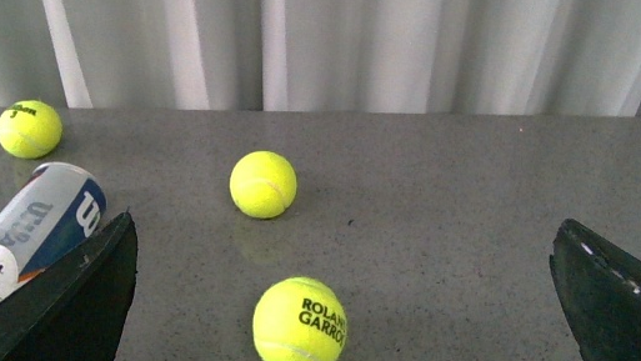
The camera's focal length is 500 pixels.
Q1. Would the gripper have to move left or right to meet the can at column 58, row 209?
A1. left

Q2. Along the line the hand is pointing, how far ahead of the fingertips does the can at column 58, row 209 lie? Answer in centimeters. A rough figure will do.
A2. roughly 25 cm

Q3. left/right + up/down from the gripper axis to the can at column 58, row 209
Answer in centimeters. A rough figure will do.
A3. 21 cm to the left, then 21 cm down

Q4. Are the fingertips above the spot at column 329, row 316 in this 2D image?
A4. yes

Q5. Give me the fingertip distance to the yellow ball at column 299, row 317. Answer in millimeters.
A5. roughly 258 mm

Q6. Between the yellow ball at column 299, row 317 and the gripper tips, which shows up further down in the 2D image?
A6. the yellow ball at column 299, row 317

